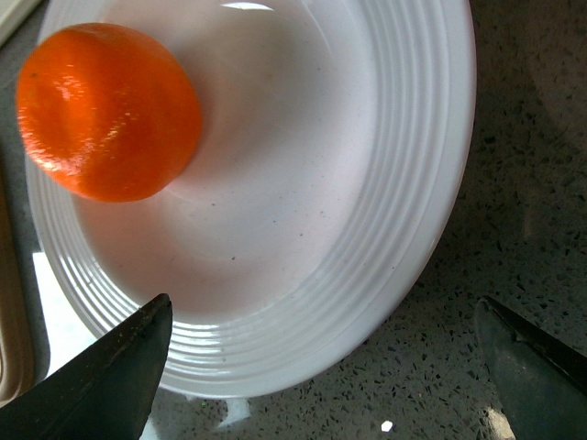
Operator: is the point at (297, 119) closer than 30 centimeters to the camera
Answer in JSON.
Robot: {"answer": true}
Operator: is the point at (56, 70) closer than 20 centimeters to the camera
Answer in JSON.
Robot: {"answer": true}
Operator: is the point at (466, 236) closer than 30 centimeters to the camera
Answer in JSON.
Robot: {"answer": true}
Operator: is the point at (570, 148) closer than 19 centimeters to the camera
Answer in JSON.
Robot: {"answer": true}
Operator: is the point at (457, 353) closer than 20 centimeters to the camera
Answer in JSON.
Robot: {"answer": true}
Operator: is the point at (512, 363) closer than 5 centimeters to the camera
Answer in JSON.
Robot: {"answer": false}
